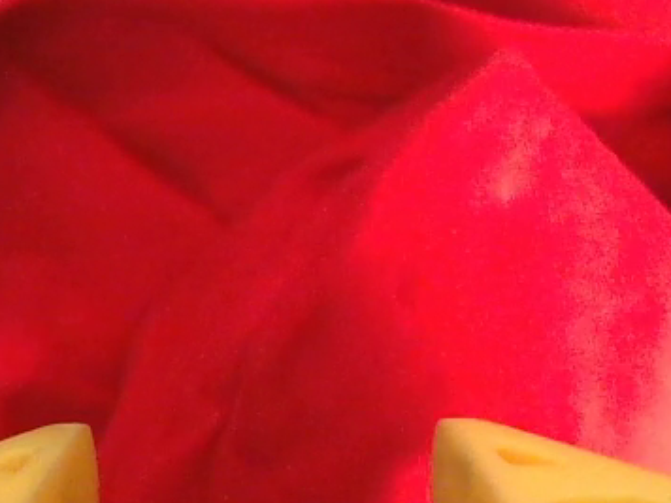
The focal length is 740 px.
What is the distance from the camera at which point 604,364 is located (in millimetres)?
123

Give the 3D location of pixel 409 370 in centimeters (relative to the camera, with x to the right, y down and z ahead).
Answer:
(1.1, 1.8, 11.7)

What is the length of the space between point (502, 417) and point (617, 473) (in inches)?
1.55

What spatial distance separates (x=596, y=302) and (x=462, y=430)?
0.147 ft

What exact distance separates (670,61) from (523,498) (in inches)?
3.87

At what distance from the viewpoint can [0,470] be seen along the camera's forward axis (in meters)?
0.077

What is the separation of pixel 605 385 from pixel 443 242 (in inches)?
1.33

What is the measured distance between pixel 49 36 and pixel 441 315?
9.6 centimetres

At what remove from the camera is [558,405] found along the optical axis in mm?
121

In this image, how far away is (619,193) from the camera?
0.126 m

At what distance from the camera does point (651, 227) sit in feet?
0.418

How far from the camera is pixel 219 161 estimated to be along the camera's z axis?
0.154 metres

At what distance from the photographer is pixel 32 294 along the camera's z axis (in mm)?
147

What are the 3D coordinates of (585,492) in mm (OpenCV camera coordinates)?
(24, 23, 77)

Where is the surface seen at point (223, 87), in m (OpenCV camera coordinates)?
(-0.024, -0.035, 0.155)

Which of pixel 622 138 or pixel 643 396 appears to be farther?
pixel 622 138

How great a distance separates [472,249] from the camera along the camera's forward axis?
0.120 metres

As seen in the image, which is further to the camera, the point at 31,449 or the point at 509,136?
the point at 509,136

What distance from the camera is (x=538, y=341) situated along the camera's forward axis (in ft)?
0.397

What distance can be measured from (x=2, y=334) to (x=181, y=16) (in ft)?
0.247

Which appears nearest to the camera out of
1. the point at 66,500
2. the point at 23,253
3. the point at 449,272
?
the point at 66,500

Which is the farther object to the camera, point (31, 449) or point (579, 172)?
point (579, 172)

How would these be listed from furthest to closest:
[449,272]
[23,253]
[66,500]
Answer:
[23,253], [449,272], [66,500]
